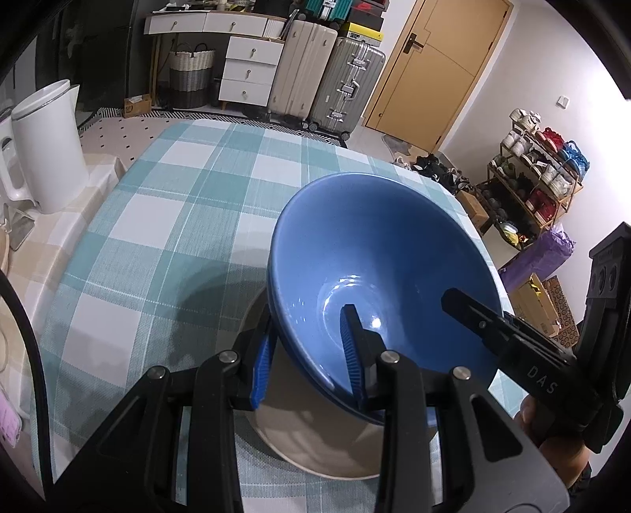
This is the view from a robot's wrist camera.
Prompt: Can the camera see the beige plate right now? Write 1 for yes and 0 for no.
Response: 1

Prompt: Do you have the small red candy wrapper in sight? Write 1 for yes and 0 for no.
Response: 0

